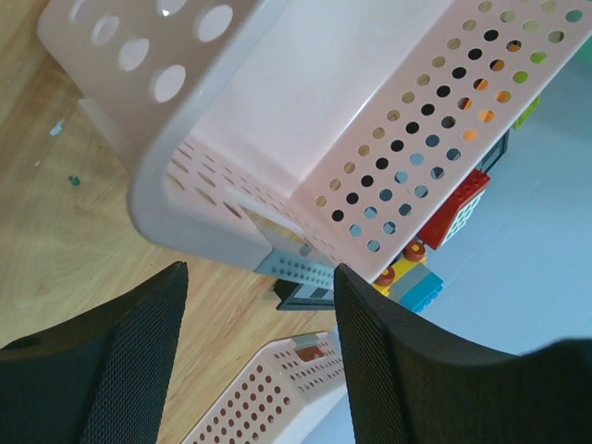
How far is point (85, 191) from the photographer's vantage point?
0.16 meters

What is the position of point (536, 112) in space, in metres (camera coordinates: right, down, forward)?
(0.347, -0.159, 0.591)

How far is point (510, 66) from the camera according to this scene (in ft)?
0.81

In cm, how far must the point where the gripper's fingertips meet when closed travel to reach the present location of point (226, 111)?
8.7

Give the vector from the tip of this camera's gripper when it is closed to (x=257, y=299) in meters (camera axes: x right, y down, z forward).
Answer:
(-0.022, 0.052, 0.217)

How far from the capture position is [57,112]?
136 millimetres

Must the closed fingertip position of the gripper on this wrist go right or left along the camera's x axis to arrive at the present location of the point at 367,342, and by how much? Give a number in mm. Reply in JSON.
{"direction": "right", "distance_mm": 31}

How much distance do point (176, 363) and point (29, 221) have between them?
0.22m

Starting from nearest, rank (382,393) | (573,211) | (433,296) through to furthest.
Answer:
(382,393) < (433,296) < (573,211)

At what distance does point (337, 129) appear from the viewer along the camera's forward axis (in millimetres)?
275

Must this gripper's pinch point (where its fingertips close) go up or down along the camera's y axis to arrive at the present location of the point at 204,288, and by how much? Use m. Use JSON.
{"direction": "down", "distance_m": 0.029}

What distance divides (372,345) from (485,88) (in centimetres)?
21.9

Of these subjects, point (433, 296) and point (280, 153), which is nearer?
point (280, 153)

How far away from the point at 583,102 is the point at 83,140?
2.142ft

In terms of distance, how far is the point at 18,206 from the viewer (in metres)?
0.15

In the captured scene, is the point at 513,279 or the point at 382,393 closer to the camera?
the point at 382,393

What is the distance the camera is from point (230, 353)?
0.41 metres

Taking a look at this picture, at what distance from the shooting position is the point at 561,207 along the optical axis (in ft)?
1.84

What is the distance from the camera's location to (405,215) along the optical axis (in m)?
0.25

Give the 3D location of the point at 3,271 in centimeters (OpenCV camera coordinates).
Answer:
(-12.3, 2.1, 16.0)

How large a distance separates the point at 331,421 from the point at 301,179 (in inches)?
19.89

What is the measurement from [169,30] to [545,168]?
62.5cm

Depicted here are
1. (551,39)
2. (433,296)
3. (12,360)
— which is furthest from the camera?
(433,296)

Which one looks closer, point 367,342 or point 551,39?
point 367,342

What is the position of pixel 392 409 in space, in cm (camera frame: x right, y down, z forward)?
(1.8, 3.5, 7.4)

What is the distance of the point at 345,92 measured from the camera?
0.25 metres

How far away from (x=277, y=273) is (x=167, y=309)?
4.1 cm
